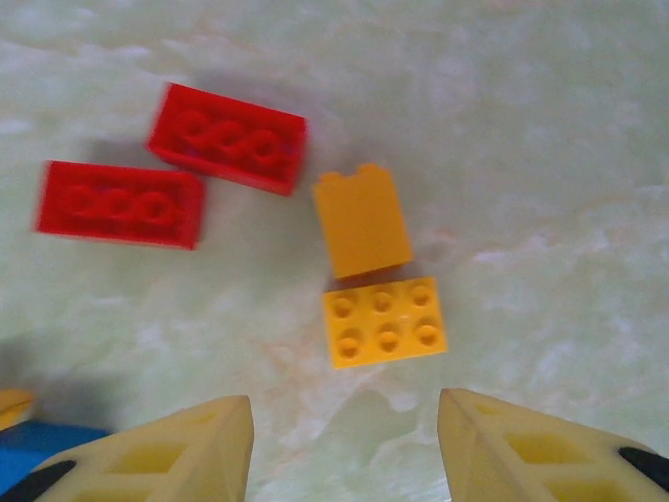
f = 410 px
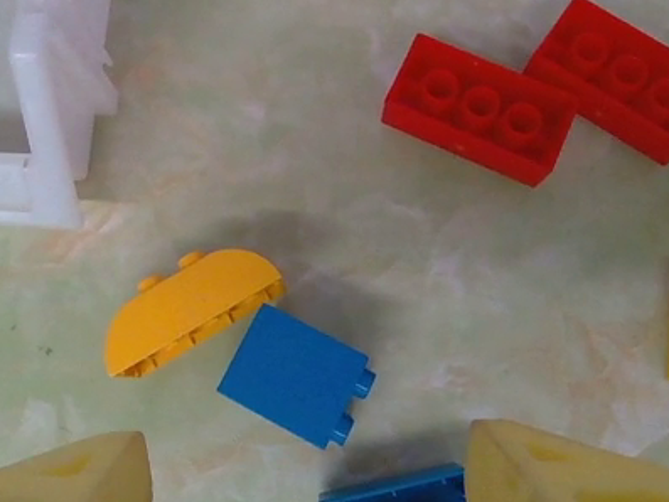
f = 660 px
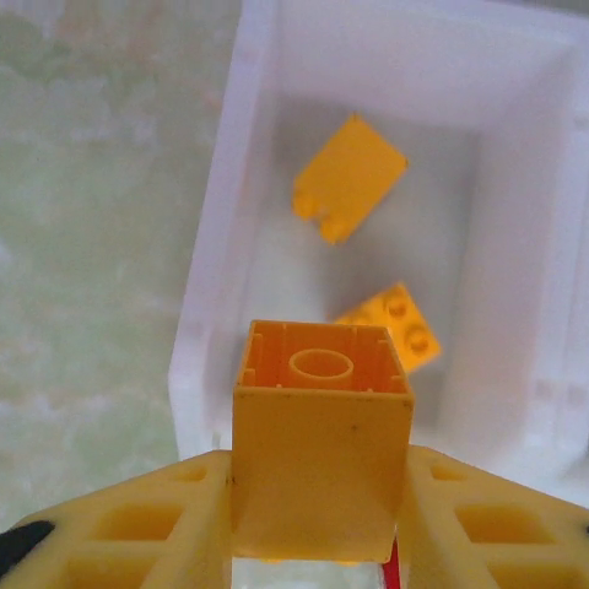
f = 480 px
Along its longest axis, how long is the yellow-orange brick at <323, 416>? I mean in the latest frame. around 0.046 m
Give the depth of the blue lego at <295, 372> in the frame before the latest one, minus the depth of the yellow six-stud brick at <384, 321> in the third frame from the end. 0.039 m
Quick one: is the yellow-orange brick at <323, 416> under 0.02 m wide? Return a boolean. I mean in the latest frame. false
